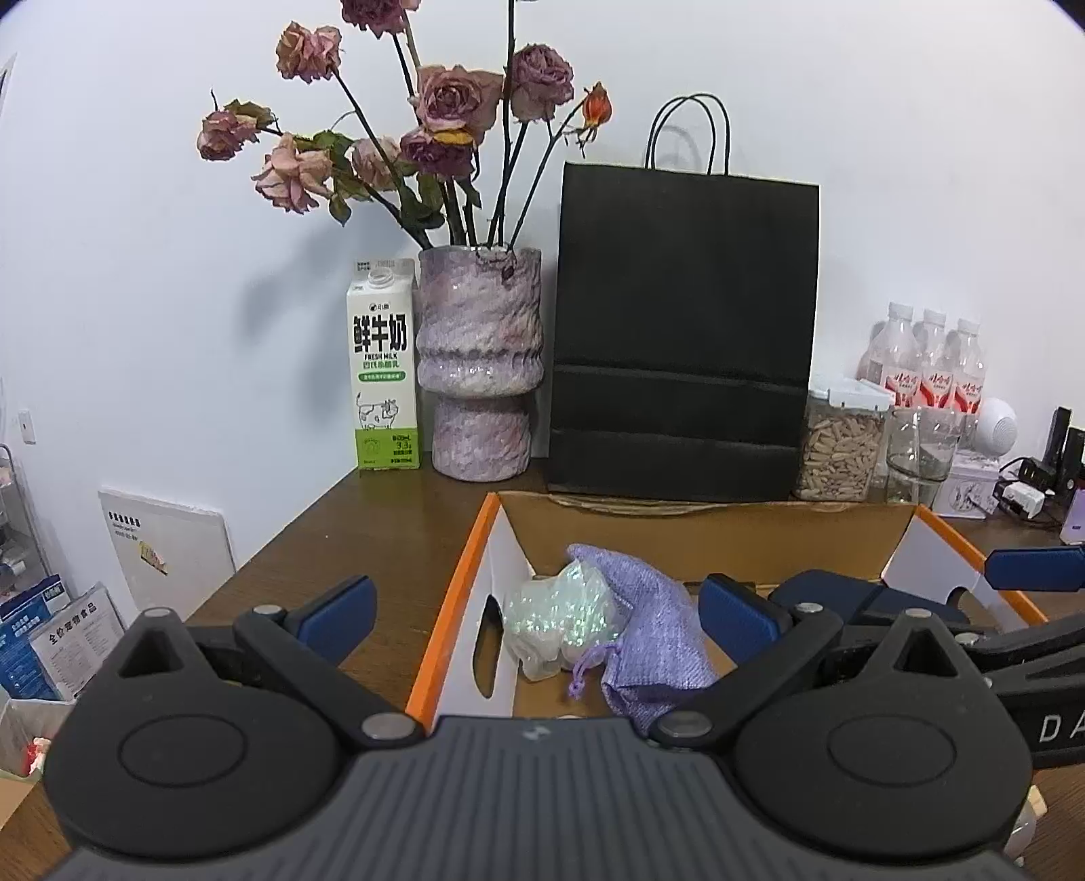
Operator: Does moving the purple cloth pouch a short way to the right in the image take it farther from the seed jar?
A: no
B: yes
Robot: A
Operator: If the picture were mirrored vertically, on which side of the seed jar would the purple cloth pouch show up, left or right?
A: right
B: left
Robot: B
Operator: Calling sorted(objects, key=lambda o: o.y) on pixel coordinates with y pointing down, which is first, the seed jar or the purple cloth pouch?
A: the purple cloth pouch
B: the seed jar
Robot: B
